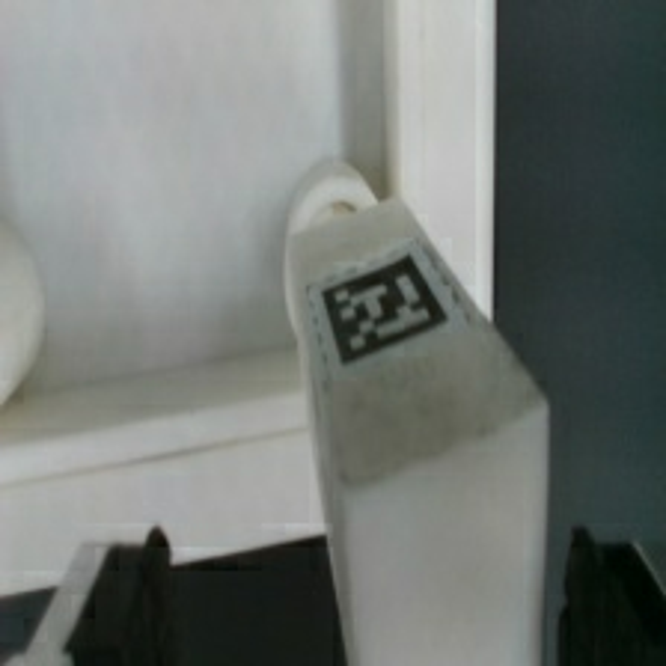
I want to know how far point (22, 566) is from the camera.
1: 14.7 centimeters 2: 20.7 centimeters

1

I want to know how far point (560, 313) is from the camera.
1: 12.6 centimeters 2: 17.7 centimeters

2

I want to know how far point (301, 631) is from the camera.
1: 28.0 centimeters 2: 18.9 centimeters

2

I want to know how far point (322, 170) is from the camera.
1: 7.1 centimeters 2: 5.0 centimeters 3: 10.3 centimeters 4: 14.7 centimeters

4

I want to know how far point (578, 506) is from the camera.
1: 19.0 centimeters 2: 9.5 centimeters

1

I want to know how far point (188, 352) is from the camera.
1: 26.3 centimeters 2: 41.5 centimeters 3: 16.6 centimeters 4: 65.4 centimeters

3

